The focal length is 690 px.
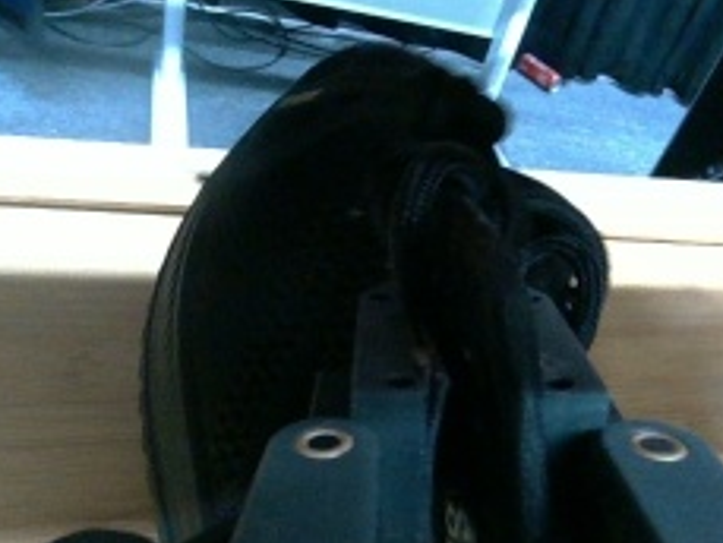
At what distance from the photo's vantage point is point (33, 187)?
26.2cm

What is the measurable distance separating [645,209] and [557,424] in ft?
1.06

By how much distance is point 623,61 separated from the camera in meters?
2.35

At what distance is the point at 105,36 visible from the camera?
5.311 feet

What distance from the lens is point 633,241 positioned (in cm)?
34.2

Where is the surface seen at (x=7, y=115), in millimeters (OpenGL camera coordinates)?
(-664, 293, -1318)

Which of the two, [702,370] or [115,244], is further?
[702,370]

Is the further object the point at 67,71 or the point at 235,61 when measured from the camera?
the point at 235,61

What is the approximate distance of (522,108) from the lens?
2.02m

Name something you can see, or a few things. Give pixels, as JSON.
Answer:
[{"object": "black mesh shoe", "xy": [345, 314]}]

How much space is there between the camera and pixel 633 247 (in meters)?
0.34

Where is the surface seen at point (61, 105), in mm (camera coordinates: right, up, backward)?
(-591, 326, -1381)

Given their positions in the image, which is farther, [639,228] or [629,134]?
[629,134]

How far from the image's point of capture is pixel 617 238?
0.34 m

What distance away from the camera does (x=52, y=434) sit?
19.2cm

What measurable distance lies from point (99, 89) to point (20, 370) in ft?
4.56

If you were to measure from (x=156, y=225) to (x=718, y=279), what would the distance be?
0.870 feet

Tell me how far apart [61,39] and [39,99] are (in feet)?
0.84
